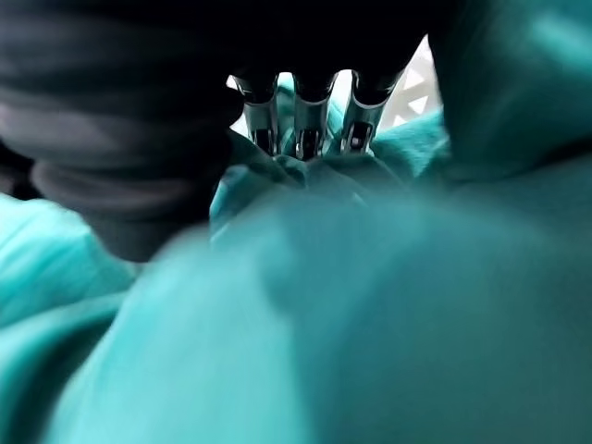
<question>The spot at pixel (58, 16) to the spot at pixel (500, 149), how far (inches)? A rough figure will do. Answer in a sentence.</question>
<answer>From the spot at pixel (58, 16) to the spot at pixel (500, 149) it is 3 inches.</answer>
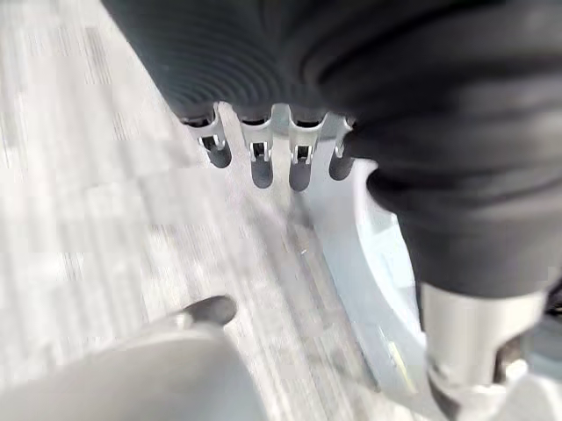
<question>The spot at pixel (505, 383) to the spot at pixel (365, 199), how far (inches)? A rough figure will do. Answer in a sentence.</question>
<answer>From the spot at pixel (505, 383) to the spot at pixel (365, 199) it is 16 inches.</answer>
